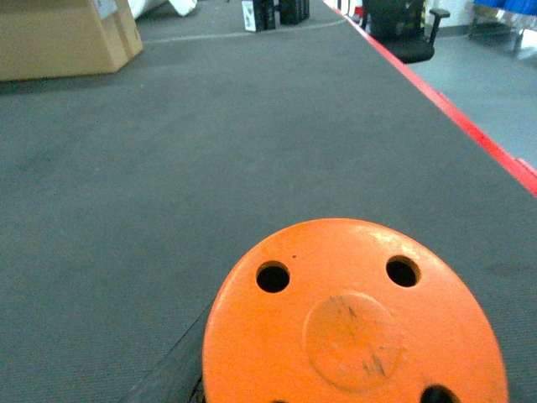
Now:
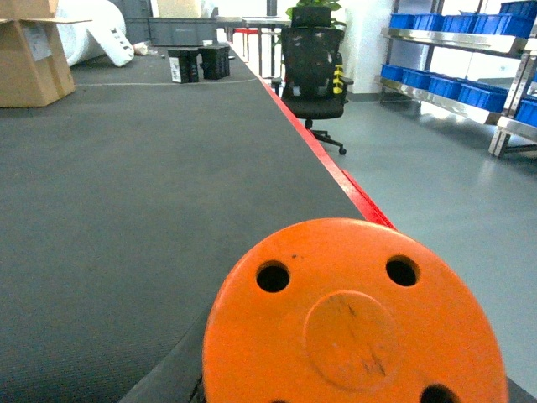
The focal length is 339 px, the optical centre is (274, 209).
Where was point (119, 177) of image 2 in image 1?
[215, 172]
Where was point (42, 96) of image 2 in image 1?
[111, 60]
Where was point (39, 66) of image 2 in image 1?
[106, 25]
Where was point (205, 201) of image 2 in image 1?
[336, 214]
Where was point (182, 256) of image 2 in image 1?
hidden
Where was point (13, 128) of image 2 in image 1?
[87, 102]
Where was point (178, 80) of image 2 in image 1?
[252, 28]
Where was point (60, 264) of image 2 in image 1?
[170, 324]
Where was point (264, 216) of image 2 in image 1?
[430, 242]
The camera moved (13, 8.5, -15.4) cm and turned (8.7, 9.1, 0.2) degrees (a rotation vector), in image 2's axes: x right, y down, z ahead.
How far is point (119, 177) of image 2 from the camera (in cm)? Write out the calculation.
Match in image 1: (215, 172)
Lens distortion: small
With the camera's turn undone = (215, 172) rotated by (-8.7, -9.1, -0.2) degrees = (158, 224)
Disparity in y = 224 - 177 = 47 px
Pixels from centre = 224 - 209 = 15 px
Depth = (focal length * move down - pixels from centre * move ahead) / disparity = (339 * 8.5 - 15 * (-15.4)) / 47 = (2881.5 - (-231)) / 47 = 3112.5 / 47 = 66.2 cm
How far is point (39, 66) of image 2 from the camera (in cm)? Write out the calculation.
Match in image 1: (106, 25)
Lens distortion: small
With the camera's turn undone = (106, 25) rotated by (-8.7, -9.1, -0.2) degrees = (47, 74)
Disparity in x = 47 - 39 = 8 px, too small to triangulate
Estimated depth ~ 107.1 cm
